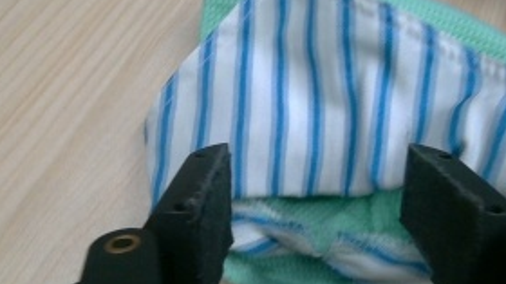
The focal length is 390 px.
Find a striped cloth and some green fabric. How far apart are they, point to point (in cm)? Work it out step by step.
Striped cloth: pixel (322, 82), depth ≈ 14.4 cm
Green fabric: pixel (293, 279), depth ≈ 14.4 cm
Offset in the image plane ≈ 7.3 cm
Depth offset = 14.4 − 14.4 = 0.0 cm
Straight-line distance = √(offset in the image plane² + depth offset²) = √(7.3² + 0.0²) = 7.3 cm
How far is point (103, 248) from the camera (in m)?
0.066
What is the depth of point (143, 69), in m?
0.175
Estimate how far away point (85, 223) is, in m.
0.148
